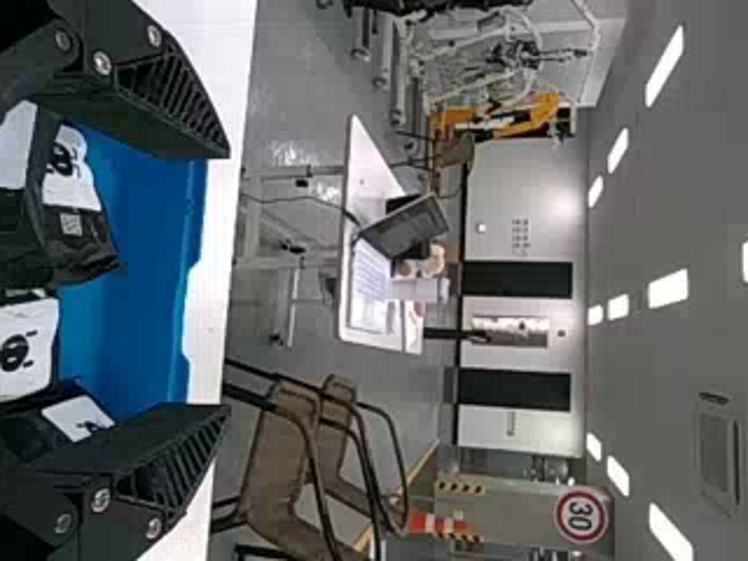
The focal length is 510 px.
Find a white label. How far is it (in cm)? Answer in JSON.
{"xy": [19, 326], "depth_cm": 31.9}
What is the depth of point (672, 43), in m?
5.214
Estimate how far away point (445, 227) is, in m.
1.618
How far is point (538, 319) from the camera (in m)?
9.353
